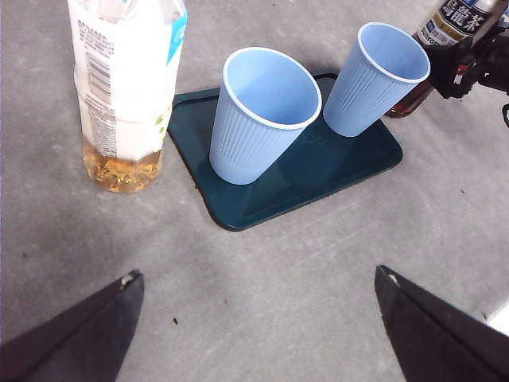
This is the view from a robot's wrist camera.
lateral offset of the tray at [318, 167] from the gripper fingers in m?
right: 0.066 metres
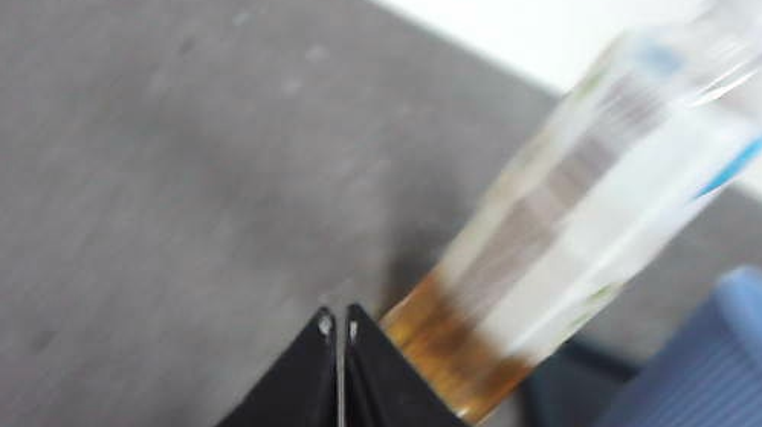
lateral offset of the pale bottle at [590, 229] from the gripper fingers in m?
right: 0.090 metres
